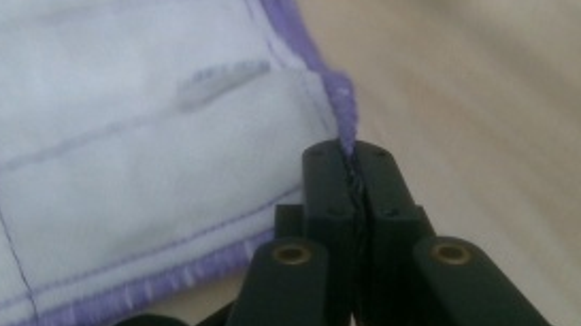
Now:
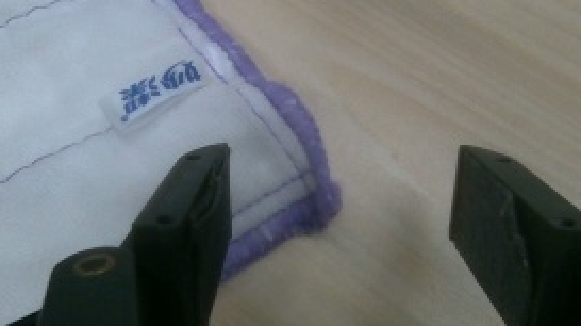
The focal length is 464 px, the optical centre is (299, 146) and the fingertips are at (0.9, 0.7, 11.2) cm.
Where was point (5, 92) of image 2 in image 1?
[101, 63]
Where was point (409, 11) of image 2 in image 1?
[481, 37]
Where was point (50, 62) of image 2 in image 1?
[145, 45]
